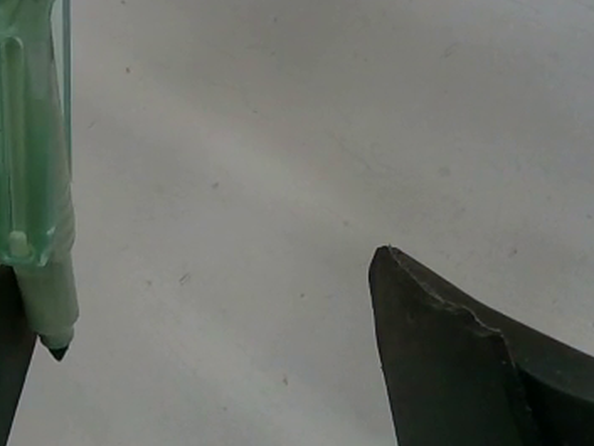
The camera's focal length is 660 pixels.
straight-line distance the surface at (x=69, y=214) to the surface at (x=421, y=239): 173 mm
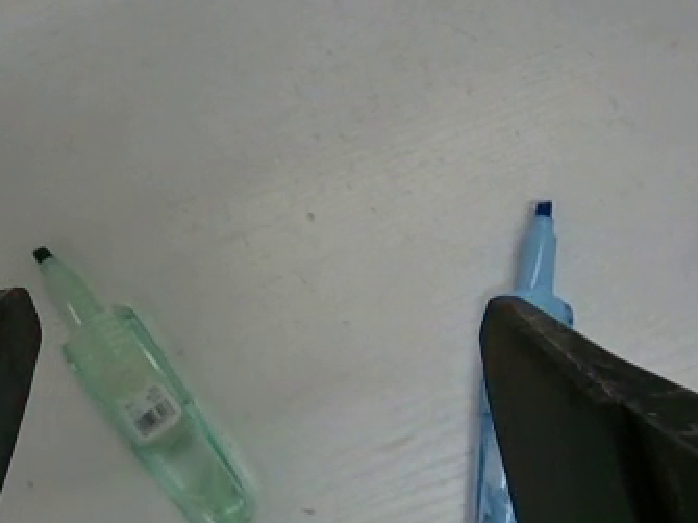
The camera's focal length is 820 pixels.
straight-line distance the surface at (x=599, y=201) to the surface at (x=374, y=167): 79 mm
